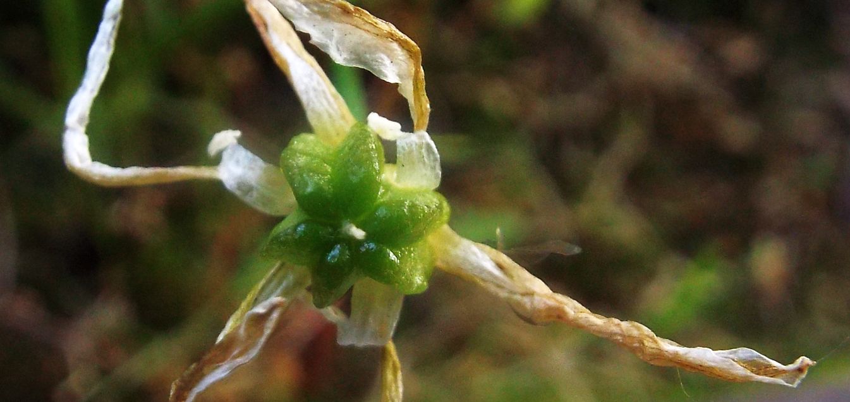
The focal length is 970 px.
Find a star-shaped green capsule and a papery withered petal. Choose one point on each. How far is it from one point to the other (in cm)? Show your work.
Star-shaped green capsule: pixel (354, 219), depth ≈ 3.2 cm
Papery withered petal: pixel (598, 325), depth ≈ 3.0 cm
Difference across the image ≈ 0.8 cm
Depth difference = 3.2 − 3.0 = 0.2 cm
Total distance = √(difference across the image² + depth difference²) = √(0.8² + 0.2²) = 0.8 cm
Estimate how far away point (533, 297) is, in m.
0.031
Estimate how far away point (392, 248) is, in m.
0.032
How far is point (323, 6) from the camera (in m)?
0.030
